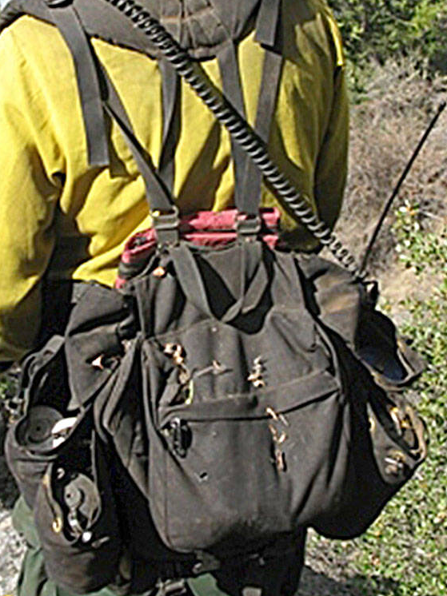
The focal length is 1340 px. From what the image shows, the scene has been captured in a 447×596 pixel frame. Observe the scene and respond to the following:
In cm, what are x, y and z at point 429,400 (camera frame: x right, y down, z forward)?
(99, 49, 655)

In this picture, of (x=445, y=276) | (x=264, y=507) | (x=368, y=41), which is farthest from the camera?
(x=368, y=41)

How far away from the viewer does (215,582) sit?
3202mm

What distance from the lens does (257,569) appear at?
3165mm

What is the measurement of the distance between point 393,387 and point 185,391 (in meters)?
0.52

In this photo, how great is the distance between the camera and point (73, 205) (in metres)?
2.86

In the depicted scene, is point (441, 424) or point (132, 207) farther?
point (441, 424)

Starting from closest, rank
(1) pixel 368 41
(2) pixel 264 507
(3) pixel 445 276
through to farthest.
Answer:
(2) pixel 264 507
(3) pixel 445 276
(1) pixel 368 41

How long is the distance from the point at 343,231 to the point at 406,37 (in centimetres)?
583

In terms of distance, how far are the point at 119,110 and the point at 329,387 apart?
2.33 feet

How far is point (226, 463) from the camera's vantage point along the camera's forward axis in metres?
2.71

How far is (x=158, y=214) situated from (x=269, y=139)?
33 cm

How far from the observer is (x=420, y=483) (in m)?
6.64

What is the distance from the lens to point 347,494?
2822 mm

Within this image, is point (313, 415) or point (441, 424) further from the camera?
point (441, 424)

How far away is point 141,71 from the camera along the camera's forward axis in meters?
2.77

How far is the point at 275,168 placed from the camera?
9.49ft

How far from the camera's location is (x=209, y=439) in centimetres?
271

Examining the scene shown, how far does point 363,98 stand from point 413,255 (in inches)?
789

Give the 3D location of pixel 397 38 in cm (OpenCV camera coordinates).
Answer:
(360, -537, 2758)

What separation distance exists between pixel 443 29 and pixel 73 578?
26.7 meters

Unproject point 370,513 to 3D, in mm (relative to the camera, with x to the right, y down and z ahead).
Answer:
(320, 467, 2986)
